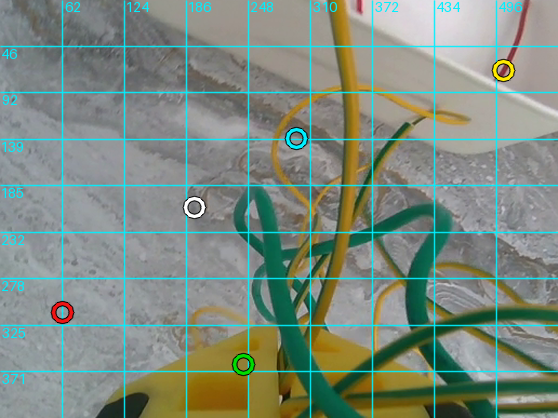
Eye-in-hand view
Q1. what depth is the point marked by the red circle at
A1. Its depth is about 17.2cm.

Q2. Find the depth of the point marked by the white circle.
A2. Roughly 19.5cm from the viewpoint.

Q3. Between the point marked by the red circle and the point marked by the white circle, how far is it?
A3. It comes to 6.9cm.

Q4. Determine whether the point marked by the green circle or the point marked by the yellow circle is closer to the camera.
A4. Looks like the point marked by the green circle.

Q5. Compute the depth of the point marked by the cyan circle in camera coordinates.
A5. I'd estimate 21.4cm.

